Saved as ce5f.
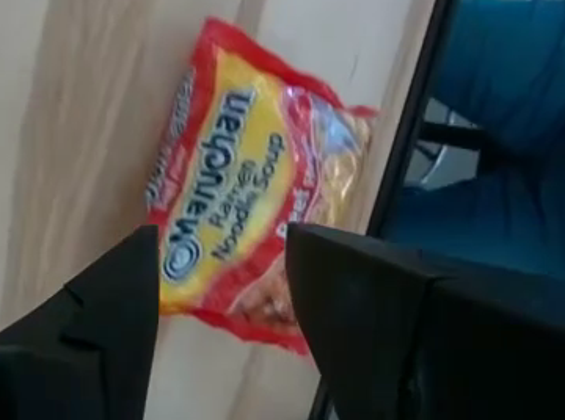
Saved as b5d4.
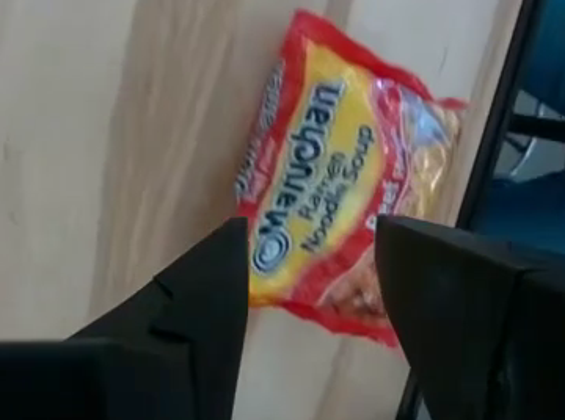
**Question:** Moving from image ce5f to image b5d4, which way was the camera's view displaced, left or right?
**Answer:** left

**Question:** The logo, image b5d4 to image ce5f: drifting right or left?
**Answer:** left

